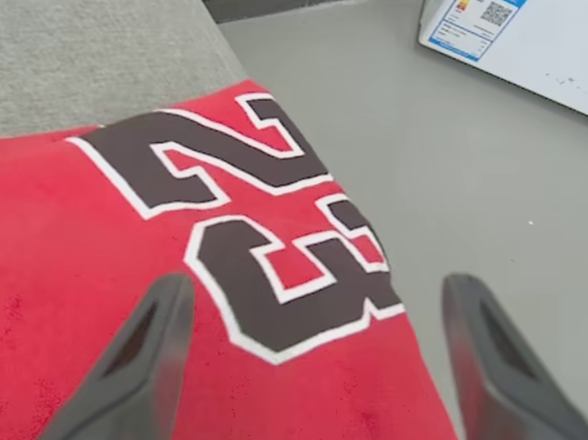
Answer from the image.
Prompt: Taking depth into account, what's the distance between the spot at pixel column 176, row 5 and the spot at pixel column 188, row 71? A rough figure will do. Write numbers in words.
Response: four centimetres

Prompt: What's the camera depth reading for the spot at pixel column 45, row 377? A rough figure will do. Write numbers in words.
Response: thirteen centimetres

Prompt: Guess how far the spot at pixel column 75, row 115 is from the lens. A rough figure will do. Write numbers in words.
Response: twenty centimetres

Prompt: Work out how far the spot at pixel column 25, row 125 is from the camera's viewpoint. A rough figure will do. Write numbers in words.
Response: twenty centimetres

Prompt: What is the true 3D distance from the spot at pixel column 45, row 377 to the spot at pixel column 25, row 125? A rough figure will do. Write numbers in words.
Response: ten centimetres

